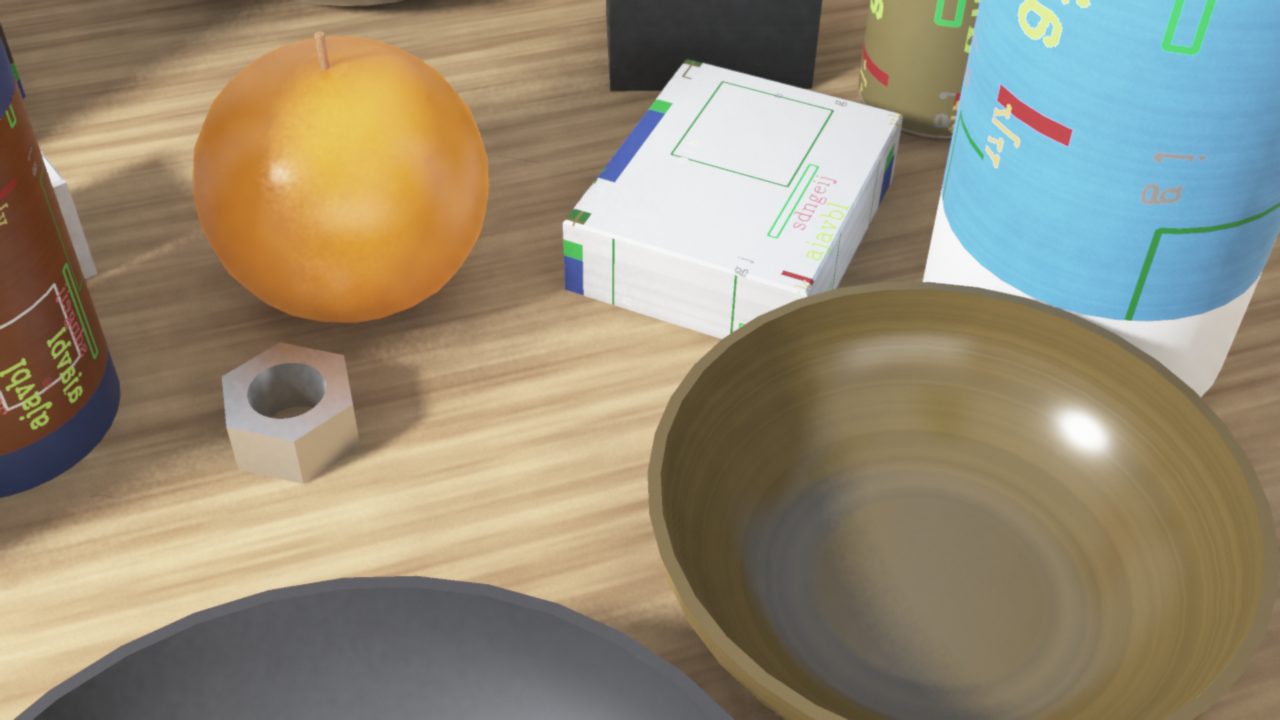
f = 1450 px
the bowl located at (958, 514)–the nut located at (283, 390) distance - 7 inches
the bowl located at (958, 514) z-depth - 15 inches
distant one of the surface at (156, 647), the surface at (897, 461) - The surface at (897, 461)
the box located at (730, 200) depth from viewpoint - 17 inches
